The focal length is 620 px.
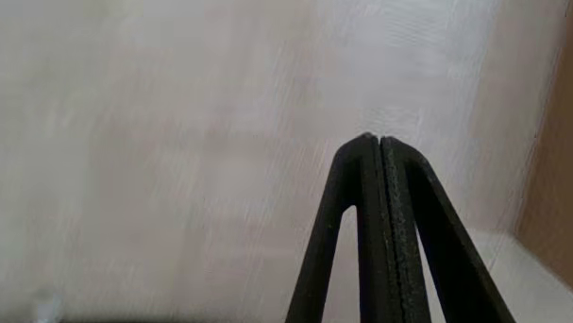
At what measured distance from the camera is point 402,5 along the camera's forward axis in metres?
0.338

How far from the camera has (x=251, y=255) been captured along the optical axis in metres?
0.372

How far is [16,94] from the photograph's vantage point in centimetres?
31.1

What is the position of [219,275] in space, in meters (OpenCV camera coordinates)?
(-0.040, 0.069, 0.372)

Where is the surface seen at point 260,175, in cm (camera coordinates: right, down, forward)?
(-1.5, 0.8, 35.6)

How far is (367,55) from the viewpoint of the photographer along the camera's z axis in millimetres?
344

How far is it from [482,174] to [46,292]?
10.73 inches

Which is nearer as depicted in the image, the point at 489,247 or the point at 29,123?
the point at 29,123

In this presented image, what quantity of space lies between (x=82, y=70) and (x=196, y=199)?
9.2 centimetres

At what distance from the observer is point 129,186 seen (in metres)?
0.341

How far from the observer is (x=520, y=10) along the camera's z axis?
35.5cm

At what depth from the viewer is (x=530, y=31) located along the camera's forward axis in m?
0.361

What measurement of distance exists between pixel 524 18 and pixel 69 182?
0.900ft

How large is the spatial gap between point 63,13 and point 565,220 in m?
0.297

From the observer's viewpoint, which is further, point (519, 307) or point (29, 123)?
point (519, 307)

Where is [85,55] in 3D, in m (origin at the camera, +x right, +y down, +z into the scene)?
(-0.099, -0.053, 0.312)

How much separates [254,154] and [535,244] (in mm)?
190

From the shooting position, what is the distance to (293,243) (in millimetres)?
375

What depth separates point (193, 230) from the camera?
0.358 meters

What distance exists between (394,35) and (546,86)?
111 mm

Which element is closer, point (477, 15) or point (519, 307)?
point (477, 15)
